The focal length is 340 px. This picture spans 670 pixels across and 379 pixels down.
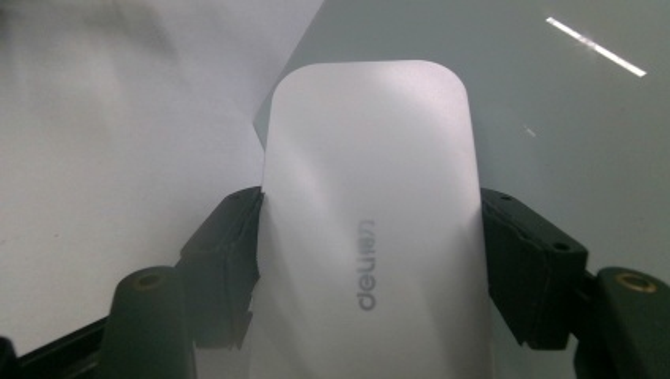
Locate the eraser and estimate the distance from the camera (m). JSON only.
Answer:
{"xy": [372, 196], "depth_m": 0.083}

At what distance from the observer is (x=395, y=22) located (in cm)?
15.6

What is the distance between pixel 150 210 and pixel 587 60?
198mm

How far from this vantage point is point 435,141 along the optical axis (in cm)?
8.8

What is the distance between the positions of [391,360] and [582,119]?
0.094m

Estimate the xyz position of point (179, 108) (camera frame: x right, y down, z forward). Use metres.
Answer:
(-0.106, -0.055, 0.234)

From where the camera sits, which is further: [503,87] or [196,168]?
[196,168]

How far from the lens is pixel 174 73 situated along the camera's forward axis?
0.840 ft

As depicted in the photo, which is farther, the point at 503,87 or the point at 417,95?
the point at 503,87

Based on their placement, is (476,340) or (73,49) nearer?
(476,340)

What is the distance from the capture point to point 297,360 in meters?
0.072

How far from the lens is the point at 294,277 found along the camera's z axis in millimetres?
78

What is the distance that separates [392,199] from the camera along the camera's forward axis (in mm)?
82

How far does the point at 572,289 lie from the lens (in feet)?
0.207

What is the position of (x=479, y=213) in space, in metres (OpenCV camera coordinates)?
(0.034, 0.006, 0.081)

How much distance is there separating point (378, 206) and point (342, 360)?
3.5 centimetres

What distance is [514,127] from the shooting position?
0.118m

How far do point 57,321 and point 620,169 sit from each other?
8.18 inches
